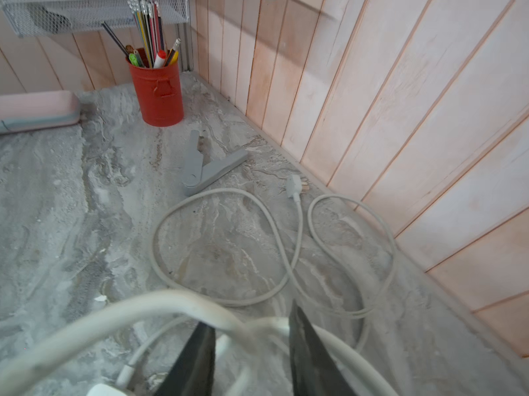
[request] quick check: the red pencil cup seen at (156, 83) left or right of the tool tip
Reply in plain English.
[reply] To reach the red pencil cup seen at (156, 83), the hand has to go left.
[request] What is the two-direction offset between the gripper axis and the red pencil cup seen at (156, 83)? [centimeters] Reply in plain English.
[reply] The sideways and vertical offset from the gripper's axis to the red pencil cup seen at (156, 83) is 19.0cm to the left and 7.8cm up.
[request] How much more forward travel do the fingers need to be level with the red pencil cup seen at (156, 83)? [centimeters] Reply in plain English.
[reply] Measured along the approach axis, the fingertips are short of the red pencil cup seen at (156, 83) by 39.9cm.
